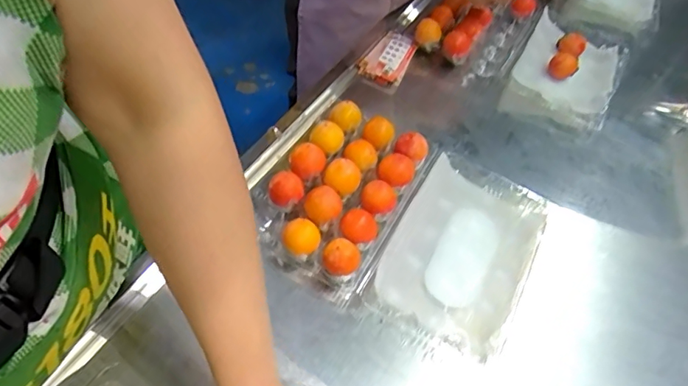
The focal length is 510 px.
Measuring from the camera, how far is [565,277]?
1.858 ft

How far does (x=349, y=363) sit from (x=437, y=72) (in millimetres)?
474

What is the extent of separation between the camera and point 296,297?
51.3 cm

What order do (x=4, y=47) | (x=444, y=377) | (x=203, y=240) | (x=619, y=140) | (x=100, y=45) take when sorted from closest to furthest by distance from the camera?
(x=4, y=47) → (x=100, y=45) → (x=203, y=240) → (x=444, y=377) → (x=619, y=140)

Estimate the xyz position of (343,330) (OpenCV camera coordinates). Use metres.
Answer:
(-0.001, 0.136, 0.502)

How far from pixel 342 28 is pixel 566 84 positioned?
352 millimetres

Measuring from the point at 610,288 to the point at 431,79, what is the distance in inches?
15.40

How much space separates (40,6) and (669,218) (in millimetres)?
670

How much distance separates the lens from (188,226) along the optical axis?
12.11 inches

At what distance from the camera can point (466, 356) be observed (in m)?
0.500

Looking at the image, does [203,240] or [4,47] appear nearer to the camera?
[4,47]

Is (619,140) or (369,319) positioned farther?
(619,140)

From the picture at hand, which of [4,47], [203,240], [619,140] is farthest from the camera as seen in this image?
[619,140]

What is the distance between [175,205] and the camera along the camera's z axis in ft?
0.998

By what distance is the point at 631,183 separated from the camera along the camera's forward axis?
25.54 inches

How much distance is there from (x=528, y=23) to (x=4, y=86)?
0.788 metres

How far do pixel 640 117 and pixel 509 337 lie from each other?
1.442 feet

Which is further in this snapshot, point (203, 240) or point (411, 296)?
point (411, 296)

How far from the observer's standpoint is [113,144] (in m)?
0.298

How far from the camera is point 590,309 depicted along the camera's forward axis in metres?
0.547

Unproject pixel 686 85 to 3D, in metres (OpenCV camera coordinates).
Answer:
(0.612, -0.193, 0.913)

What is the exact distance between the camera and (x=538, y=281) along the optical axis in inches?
22.38

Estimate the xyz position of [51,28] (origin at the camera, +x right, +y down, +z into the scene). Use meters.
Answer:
(-0.132, -0.075, 0.229)
